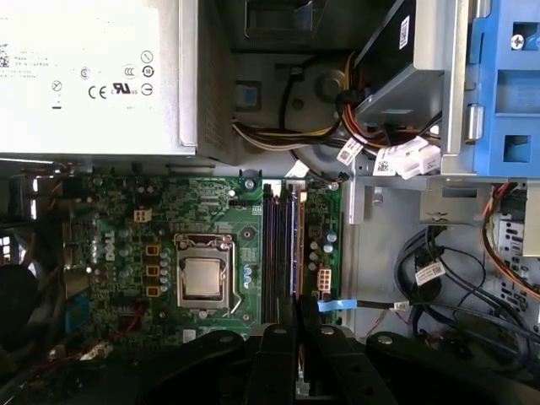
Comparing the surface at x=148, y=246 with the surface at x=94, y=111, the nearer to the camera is the surface at x=94, y=111.
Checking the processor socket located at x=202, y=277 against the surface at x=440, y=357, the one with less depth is the surface at x=440, y=357.
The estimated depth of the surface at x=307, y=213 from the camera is 288mm.
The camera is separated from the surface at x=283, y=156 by 294mm.
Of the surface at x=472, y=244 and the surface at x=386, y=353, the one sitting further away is the surface at x=472, y=244.
